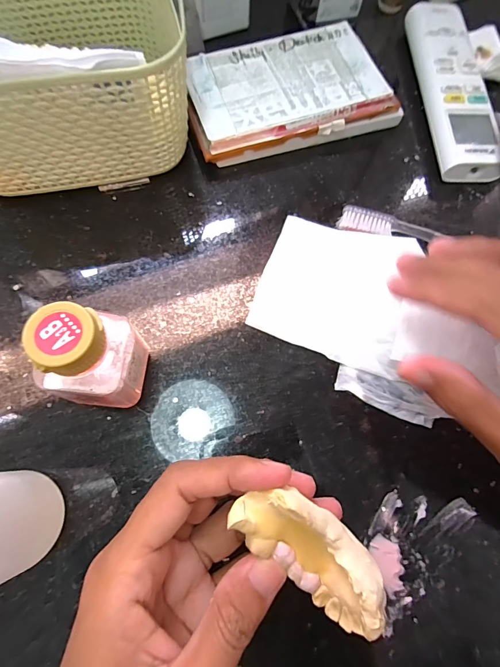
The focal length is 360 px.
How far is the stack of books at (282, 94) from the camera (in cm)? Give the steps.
Edge pixels: (189, 118), (381, 73)
True size: about 15.5 cm
Size in pixels = sqrt((381 - 189)^2 + (118 - 73)^2) = 197 px
Depth = focal length * true size / size in pixels = 360 * 15.5 / 197 = 28.3 cm
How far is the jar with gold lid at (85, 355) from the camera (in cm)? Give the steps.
Edge pixels: (24, 352), (149, 352)
True size: about 6.3 cm
Size in pixels = 149 - 24 = 125 px
Depth = focal length * true size / size in pixels = 360 * 6.3 / 125 = 18.1 cm
